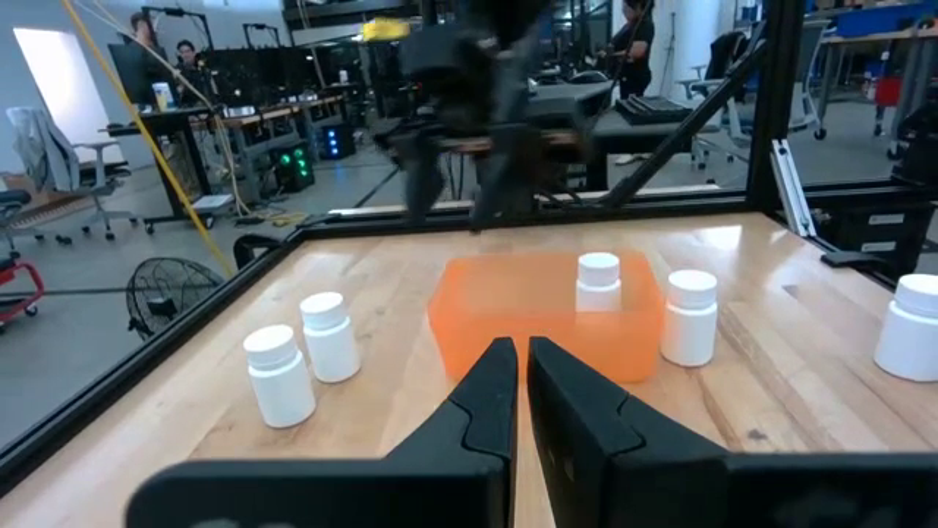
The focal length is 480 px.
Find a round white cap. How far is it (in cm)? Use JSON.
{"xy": [692, 285], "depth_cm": 36.7}
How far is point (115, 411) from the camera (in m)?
0.401
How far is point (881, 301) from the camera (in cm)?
44.5
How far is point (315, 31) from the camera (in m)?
4.413
